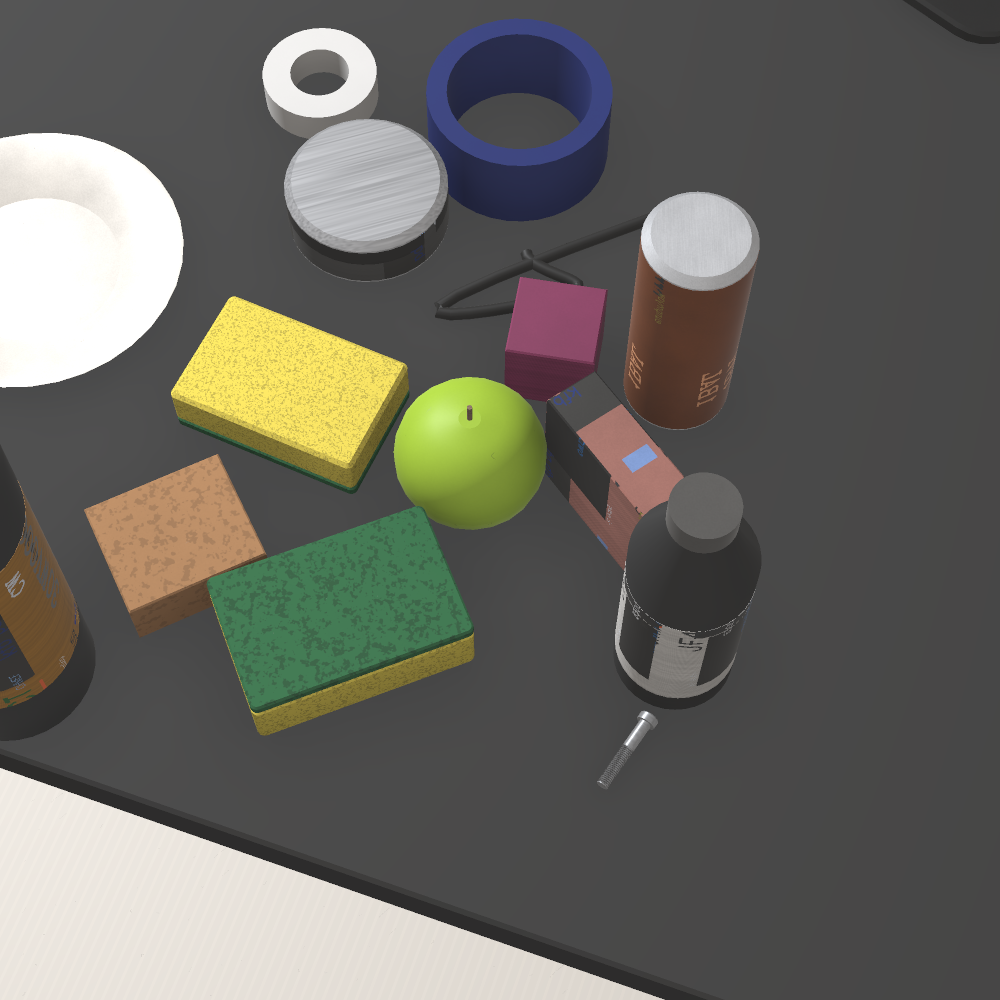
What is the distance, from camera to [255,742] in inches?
34.11

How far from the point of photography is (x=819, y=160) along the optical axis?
1.02 m

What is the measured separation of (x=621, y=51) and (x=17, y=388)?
1.255ft

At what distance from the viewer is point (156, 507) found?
0.89m

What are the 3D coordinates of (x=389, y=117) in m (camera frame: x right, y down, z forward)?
(-0.061, -0.210, 1.032)

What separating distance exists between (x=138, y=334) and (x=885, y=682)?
40.7 cm

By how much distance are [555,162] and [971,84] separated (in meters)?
0.26

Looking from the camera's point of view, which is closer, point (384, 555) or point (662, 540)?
point (662, 540)

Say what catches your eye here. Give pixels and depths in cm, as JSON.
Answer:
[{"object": "bottle", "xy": [686, 594], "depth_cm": 77.3}]

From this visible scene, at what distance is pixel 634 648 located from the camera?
32.90 inches

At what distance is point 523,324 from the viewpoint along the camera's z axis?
0.92 meters

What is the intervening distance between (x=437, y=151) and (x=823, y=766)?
14.75 inches

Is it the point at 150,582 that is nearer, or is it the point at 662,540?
the point at 662,540

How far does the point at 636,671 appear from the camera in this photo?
0.85 meters

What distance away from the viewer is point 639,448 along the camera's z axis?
857mm

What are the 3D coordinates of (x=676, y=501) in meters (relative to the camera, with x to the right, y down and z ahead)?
(0.071, 0.001, 0.751)

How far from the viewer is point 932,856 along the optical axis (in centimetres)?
84.3
